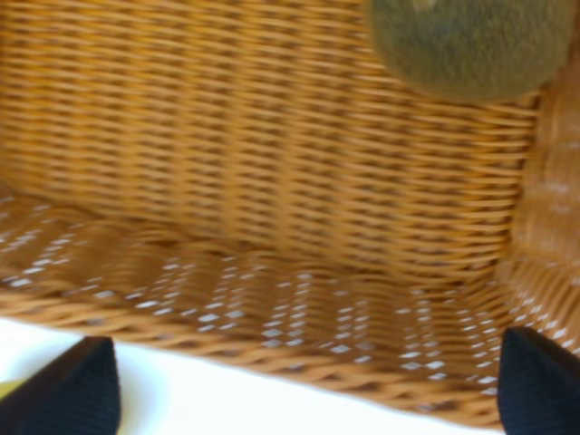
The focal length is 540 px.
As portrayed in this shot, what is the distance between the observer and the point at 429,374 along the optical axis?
0.196 metres

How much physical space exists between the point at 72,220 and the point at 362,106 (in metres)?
0.143

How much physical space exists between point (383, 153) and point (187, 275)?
0.101 meters

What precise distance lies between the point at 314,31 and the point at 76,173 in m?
0.129

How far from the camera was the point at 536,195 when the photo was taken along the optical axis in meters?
0.230

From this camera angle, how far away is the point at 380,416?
0.267m

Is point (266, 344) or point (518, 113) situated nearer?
point (266, 344)

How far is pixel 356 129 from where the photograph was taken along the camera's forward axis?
241mm

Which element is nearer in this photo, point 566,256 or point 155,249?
point 566,256

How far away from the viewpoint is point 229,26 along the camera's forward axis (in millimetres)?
242

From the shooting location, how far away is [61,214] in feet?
0.844

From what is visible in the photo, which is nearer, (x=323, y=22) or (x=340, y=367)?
(x=340, y=367)

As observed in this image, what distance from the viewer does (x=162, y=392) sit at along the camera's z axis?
0.928 ft

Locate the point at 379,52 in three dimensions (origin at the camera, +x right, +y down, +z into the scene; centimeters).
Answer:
(3.9, -7.2, 23.4)

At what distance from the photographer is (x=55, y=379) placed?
0.317 feet

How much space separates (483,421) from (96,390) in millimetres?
136

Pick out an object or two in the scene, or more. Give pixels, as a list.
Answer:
- kiwi (471, 45)

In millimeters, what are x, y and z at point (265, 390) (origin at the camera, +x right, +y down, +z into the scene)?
(-12, 84, 274)
